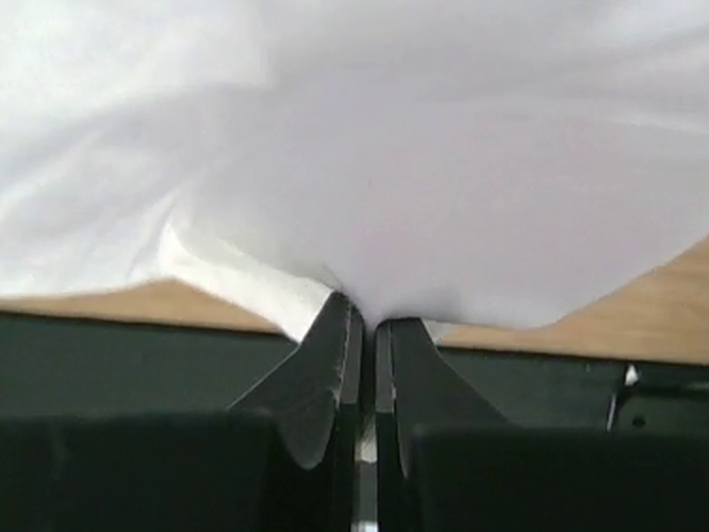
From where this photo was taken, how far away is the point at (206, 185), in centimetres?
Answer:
32.4 centimetres
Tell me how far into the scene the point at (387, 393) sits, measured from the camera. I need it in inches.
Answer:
3.7 inches
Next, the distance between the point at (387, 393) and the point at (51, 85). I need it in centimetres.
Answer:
27.4 centimetres
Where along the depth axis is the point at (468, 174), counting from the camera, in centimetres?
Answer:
30.1 centimetres
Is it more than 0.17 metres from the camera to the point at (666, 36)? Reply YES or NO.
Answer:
YES
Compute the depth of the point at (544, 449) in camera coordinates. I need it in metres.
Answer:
0.034 metres
